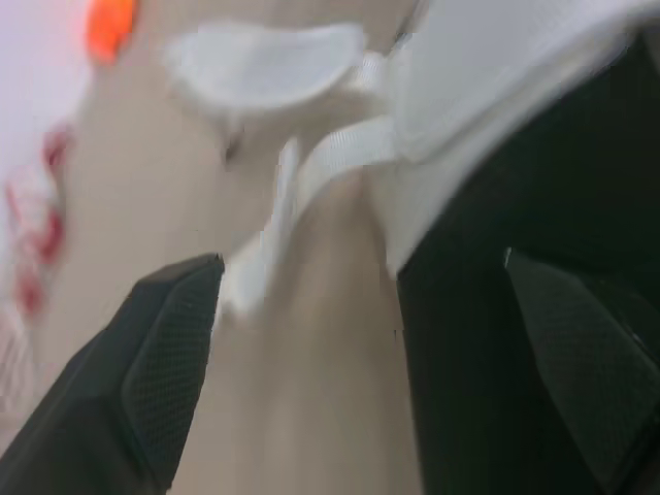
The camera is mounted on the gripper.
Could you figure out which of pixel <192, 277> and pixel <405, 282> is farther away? pixel <405, 282>
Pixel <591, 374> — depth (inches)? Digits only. 2.8
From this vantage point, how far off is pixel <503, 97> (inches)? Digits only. 3.4
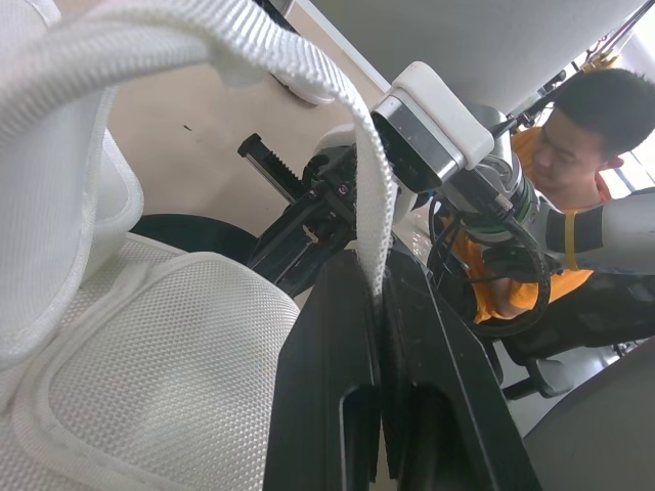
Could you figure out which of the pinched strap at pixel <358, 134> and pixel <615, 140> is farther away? pixel <615, 140>
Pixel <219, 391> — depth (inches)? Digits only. 4.3
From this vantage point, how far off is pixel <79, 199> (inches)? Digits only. 3.6
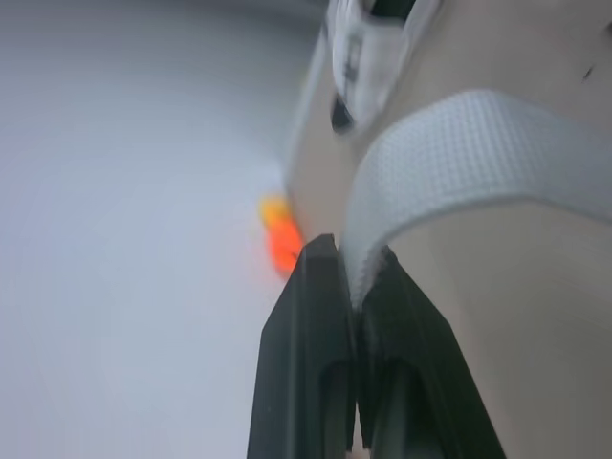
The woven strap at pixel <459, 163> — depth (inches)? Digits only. 2.4
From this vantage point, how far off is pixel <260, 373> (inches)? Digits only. 2.4
